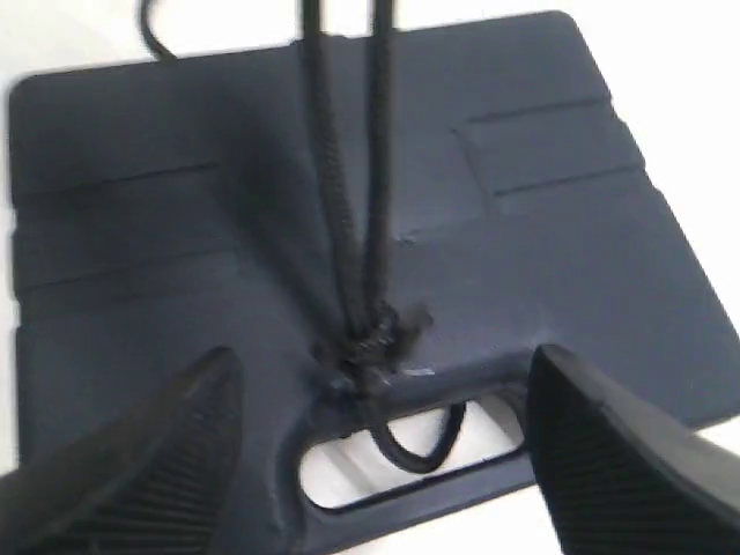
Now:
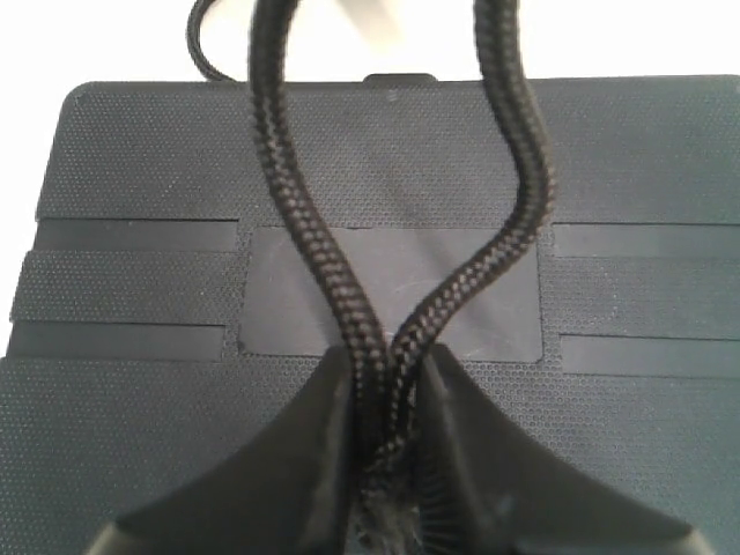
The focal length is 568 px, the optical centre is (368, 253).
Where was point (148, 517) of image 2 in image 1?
on the gripper
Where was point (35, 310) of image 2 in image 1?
[38, 277]
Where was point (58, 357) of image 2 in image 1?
[76, 310]
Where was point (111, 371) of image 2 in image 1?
[136, 308]
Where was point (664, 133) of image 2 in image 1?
[521, 51]
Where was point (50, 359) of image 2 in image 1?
[68, 313]
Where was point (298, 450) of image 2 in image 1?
on the gripper
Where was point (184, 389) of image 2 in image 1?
[211, 305]
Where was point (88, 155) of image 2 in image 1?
[49, 138]
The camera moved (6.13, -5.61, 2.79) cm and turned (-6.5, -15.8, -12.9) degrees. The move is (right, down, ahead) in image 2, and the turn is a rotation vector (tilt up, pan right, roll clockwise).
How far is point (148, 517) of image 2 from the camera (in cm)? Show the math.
Match in image 1: it moves with the camera, so can't triangulate
Estimated depth ≈ 5.7 cm
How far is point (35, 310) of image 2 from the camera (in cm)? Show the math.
Match in image 1: (38, 277)
Lens distortion: small
With the camera's turn undone = (38, 277) rotated by (6.5, 15.8, 12.9) degrees = (229, 163)
Disparity in x = 229 − 35 = 194 px
Pixels from centre = 229 − 368 = -139 px
Depth = (focal length × move right − pixels from centre × move ahead) ÷ disparity = (568 × 6.13 − (-139) × 2.79) ÷ 194 = (3481.84 − (-387.81)) ÷ 194 = 3869.65 ÷ 194 = 19.9 cm
